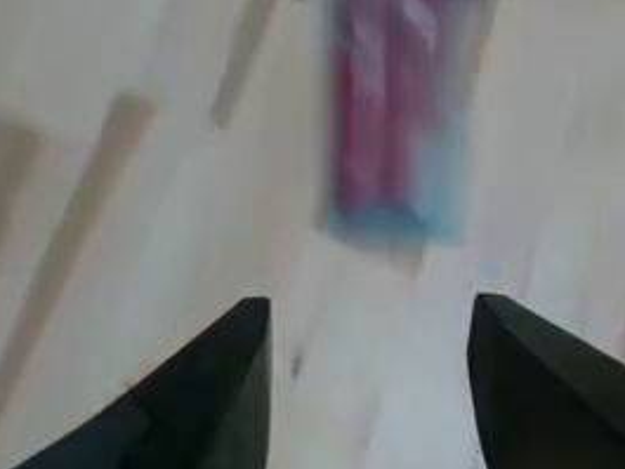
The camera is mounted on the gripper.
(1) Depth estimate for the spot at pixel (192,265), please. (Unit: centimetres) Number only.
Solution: 28.4
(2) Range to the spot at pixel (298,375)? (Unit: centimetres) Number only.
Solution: 28.2
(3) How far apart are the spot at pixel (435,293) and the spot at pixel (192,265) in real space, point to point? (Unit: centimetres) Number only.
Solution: 9.4
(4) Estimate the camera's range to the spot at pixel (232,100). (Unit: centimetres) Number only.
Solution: 30.2
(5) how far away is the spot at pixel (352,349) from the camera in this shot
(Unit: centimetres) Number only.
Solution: 28.8
